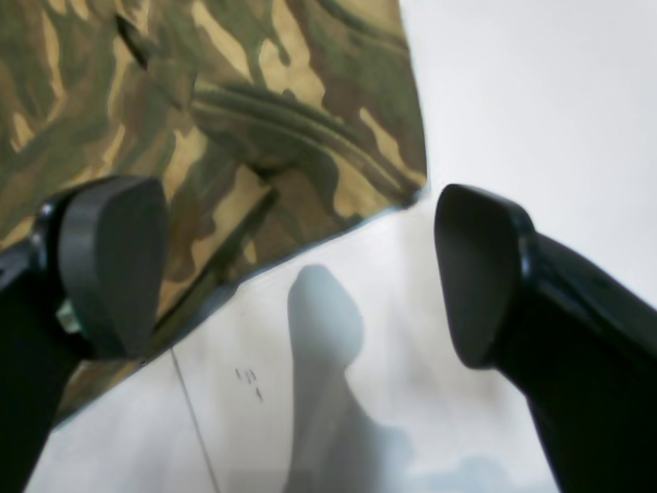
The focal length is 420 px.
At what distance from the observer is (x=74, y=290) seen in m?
0.07

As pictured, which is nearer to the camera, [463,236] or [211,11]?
[463,236]

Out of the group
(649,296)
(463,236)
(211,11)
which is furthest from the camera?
(211,11)

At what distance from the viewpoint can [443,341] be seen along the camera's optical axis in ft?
0.52

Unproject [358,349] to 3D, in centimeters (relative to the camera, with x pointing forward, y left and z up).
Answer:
(16.8, -1.1, -4.1)

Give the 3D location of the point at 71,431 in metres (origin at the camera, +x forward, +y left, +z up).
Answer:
(0.210, 0.134, -0.097)

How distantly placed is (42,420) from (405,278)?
127mm

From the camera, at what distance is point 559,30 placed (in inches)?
6.21

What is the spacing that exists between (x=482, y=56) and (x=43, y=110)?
0.24 metres

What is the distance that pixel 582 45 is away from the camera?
155 mm

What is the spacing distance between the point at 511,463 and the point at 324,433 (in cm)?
6.7

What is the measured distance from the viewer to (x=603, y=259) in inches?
5.77

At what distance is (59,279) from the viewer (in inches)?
2.58

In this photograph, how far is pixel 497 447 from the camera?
0.15 m

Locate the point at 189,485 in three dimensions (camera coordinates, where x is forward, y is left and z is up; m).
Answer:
(0.186, 0.063, -0.108)

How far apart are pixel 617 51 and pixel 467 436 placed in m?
0.14

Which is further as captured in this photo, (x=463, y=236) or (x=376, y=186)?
(x=376, y=186)

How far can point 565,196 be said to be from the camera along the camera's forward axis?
15.2cm

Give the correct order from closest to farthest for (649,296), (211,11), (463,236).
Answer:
(463,236), (649,296), (211,11)

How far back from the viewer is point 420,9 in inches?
6.86

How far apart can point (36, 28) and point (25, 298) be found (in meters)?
0.27

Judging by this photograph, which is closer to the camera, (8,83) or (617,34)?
(617,34)

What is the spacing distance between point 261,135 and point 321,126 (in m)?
0.02
